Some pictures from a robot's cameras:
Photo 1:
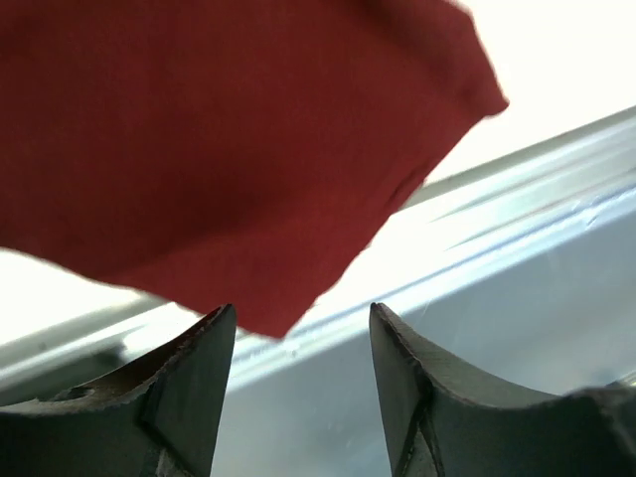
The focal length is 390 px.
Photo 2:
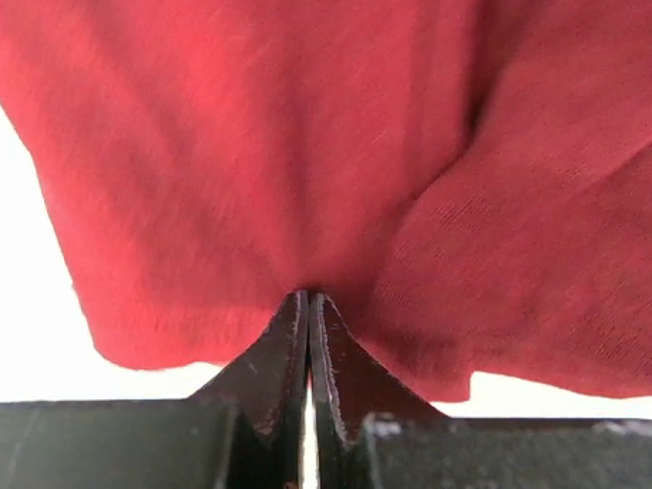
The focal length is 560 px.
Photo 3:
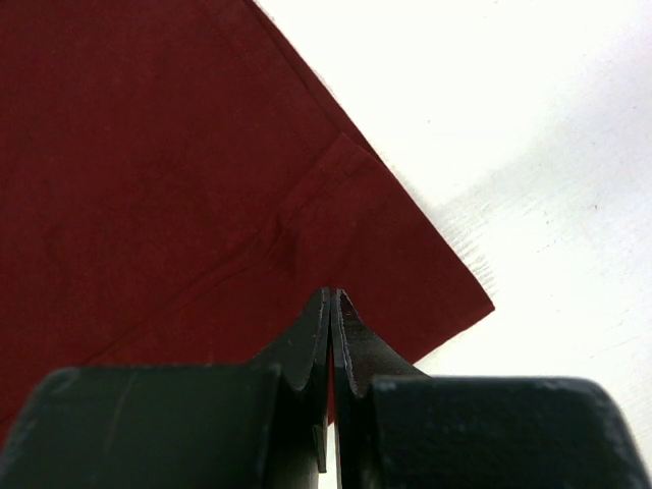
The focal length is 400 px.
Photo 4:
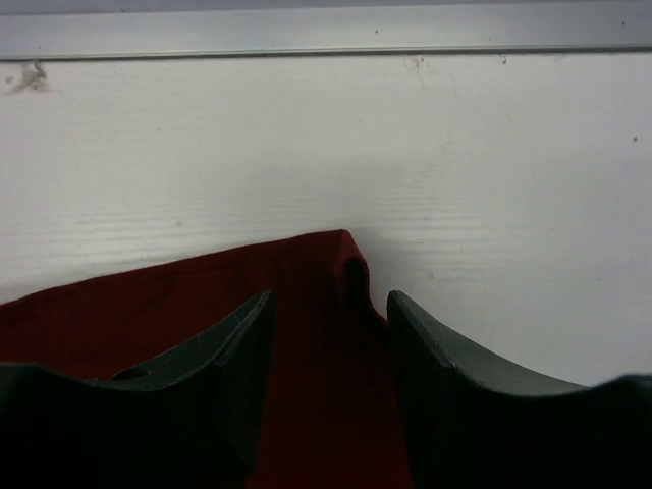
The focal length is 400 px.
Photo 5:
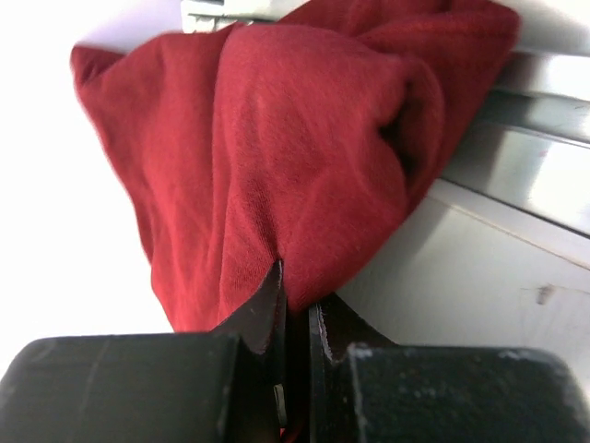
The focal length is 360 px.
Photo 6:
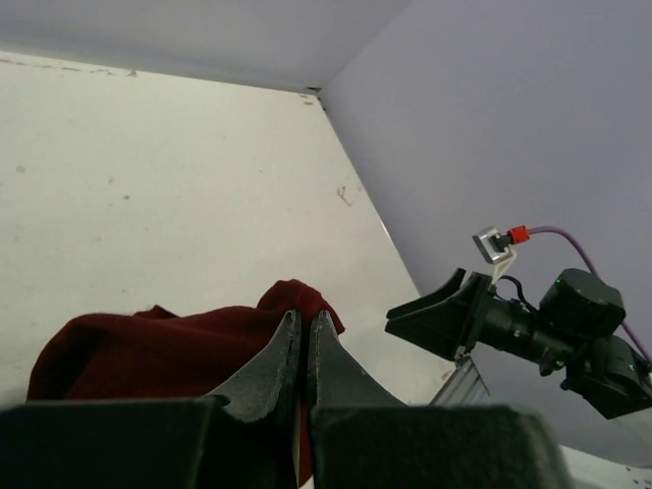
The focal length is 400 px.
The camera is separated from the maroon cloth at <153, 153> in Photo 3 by 21.3 cm.
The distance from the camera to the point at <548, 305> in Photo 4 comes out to 17.4 cm.
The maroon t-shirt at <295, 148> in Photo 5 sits 10.7 cm from the camera.
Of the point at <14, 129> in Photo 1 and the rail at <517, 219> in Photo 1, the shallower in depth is the point at <14, 129> in Photo 1.
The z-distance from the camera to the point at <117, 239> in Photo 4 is 17.9 cm.
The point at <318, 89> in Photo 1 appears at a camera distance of 15.7 cm.
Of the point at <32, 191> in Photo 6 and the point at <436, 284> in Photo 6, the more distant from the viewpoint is the point at <436, 284> in Photo 6.
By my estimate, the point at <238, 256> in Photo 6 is 58.4 cm from the camera.
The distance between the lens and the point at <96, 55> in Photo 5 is 20.9 cm.
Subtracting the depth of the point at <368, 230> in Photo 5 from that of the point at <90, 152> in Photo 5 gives 13.2 cm.
